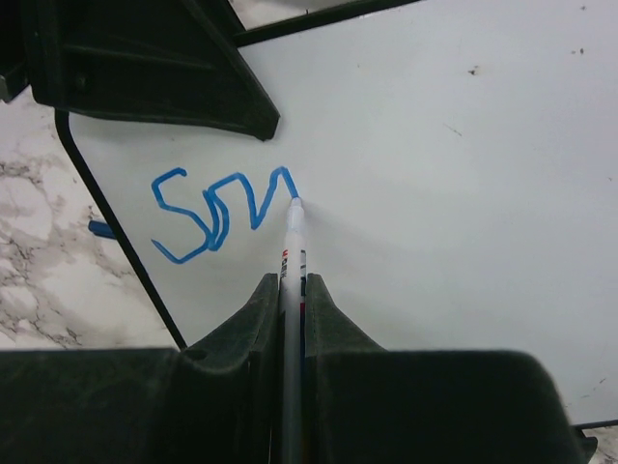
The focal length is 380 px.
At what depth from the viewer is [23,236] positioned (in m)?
0.38

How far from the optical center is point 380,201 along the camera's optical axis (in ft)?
0.60

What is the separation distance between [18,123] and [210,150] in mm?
350

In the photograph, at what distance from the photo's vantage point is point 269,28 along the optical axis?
5.77 inches

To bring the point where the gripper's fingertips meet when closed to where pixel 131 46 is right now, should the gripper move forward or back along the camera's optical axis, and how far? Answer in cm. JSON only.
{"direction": "back", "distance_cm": 1.9}

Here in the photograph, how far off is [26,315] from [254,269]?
306 millimetres

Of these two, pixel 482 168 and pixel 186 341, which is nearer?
pixel 482 168

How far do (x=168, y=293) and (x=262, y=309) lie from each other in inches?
5.10

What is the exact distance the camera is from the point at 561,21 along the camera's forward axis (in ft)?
0.47

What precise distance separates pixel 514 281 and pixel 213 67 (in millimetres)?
184

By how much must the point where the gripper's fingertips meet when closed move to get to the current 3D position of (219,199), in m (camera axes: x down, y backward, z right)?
(-0.036, -0.034, -0.038)

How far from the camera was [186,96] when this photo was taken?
14.7 cm

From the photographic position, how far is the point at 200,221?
19.0cm

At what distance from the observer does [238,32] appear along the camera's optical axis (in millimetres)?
150

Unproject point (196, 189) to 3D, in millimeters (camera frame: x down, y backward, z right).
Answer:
(-21, -181, -55)

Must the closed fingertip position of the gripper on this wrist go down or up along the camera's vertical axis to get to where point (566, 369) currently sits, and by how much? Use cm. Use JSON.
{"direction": "down", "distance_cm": 6.8}

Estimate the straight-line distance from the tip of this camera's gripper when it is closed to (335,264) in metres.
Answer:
0.06

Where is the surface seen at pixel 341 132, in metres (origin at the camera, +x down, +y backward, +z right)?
(-0.044, -0.166, 0.013)

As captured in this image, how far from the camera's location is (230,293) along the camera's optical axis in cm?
21.3

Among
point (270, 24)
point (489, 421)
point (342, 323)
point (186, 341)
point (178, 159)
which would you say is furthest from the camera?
point (186, 341)

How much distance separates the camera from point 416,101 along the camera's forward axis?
0.16 meters

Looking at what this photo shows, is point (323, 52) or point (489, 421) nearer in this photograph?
point (489, 421)

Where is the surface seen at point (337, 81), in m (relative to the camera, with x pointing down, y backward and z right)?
(-0.063, -0.155, 0.011)

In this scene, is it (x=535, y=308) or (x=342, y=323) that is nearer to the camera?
(x=342, y=323)

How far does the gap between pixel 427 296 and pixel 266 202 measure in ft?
0.34

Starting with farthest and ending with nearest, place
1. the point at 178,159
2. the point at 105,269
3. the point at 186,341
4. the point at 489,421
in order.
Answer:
the point at 105,269 > the point at 186,341 > the point at 178,159 > the point at 489,421

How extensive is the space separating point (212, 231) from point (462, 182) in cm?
12.4
